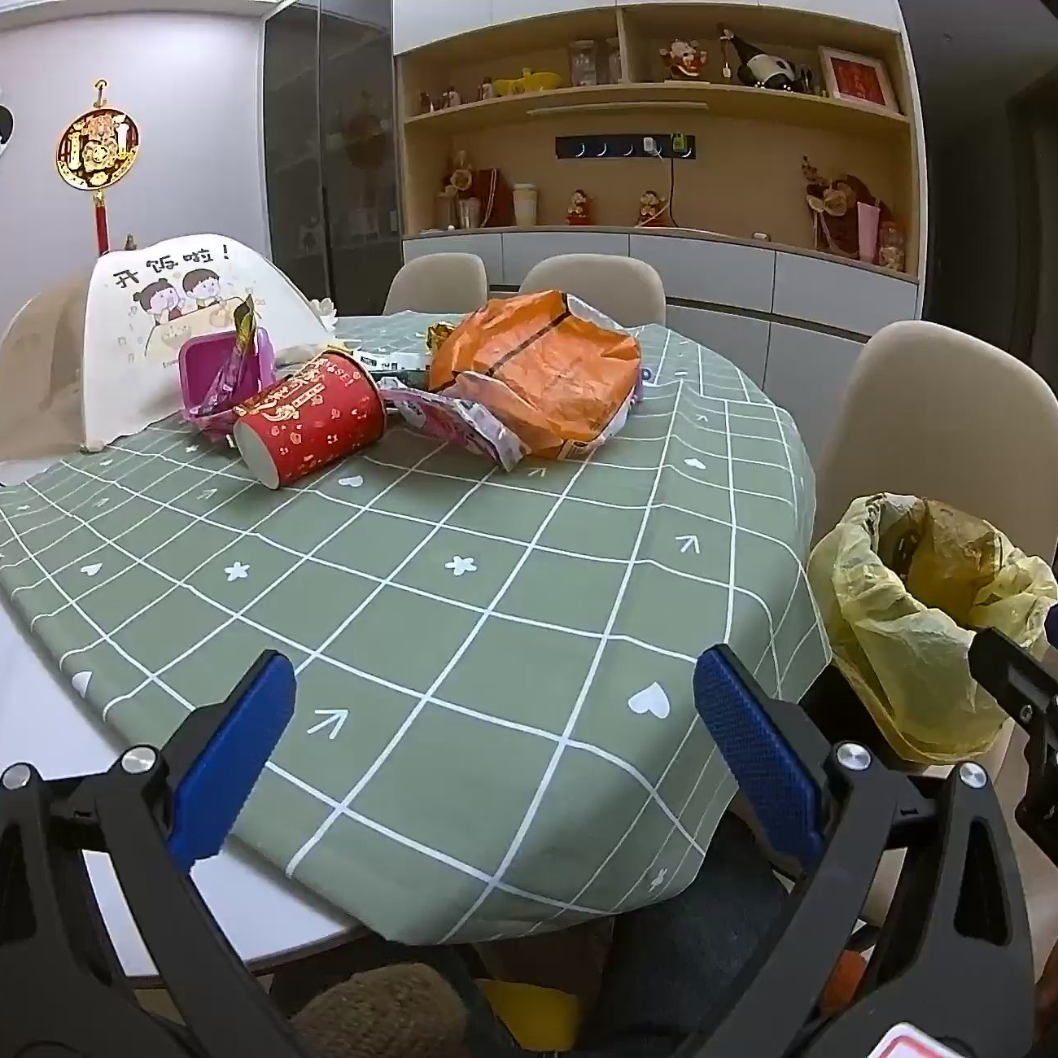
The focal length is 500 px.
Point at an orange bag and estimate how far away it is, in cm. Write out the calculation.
Location: (558, 376)
Edge pixels: (463, 321), (623, 418)
Span in pixels = sqrt((623 - 463)^2 + (418 - 321)^2) = 187 px
Actual span: about 12.7 cm
Depth = focal length * actual span / span in pixels = 500 * 12.7 / 187 = 34.0 cm
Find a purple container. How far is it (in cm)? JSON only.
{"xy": [205, 354], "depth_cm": 41.4}
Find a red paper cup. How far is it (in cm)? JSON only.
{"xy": [327, 409], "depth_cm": 29.0}
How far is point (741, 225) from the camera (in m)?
1.214
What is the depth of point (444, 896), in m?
0.100
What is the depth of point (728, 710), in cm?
9.1
